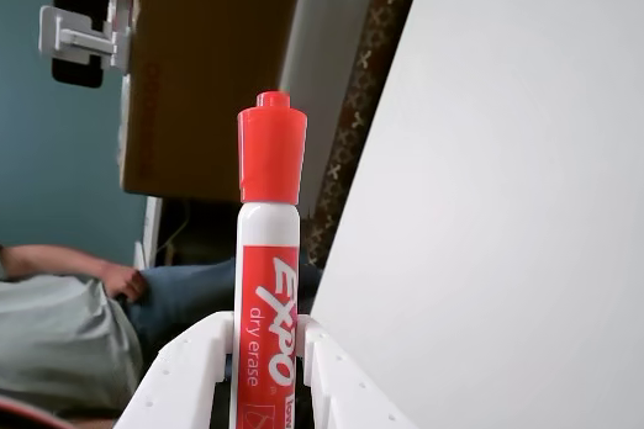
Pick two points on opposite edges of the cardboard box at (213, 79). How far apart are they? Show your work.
Actual size ≈ 26.6 cm
Opposite edges: (129, 70), (275, 87)
Size in pixels = √((275 − 129)² + (87 − 70)²) = 147 px
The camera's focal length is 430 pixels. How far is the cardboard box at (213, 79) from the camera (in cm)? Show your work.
Distance from the camera = focal length × actual size ÷ size in pixels = 430 × 26.6 ÷ 147 = 77.8 cm
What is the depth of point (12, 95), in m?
3.06
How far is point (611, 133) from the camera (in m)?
0.21
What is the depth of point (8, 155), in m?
3.25
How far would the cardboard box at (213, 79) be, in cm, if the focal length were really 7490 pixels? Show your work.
Distance from the camera = focal length × actual size ÷ size in pixels = 7490 × 26.6 ÷ 147 = 1355.3 cm
